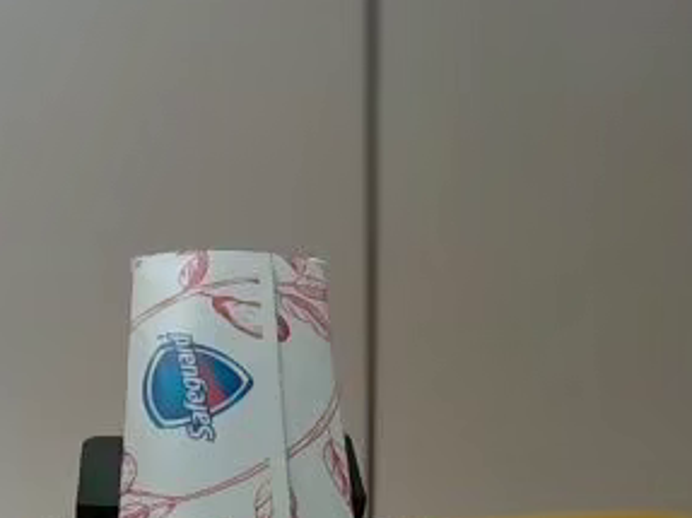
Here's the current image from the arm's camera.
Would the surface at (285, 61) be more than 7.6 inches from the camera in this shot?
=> yes
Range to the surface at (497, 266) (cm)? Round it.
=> approx. 45 centimeters
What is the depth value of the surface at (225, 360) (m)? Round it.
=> approx. 0.15 meters
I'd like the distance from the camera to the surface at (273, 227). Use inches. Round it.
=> approx. 17 inches
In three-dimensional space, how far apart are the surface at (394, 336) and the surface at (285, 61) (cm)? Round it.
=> approx. 14 centimeters
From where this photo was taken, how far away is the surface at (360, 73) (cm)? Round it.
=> approx. 42 centimeters
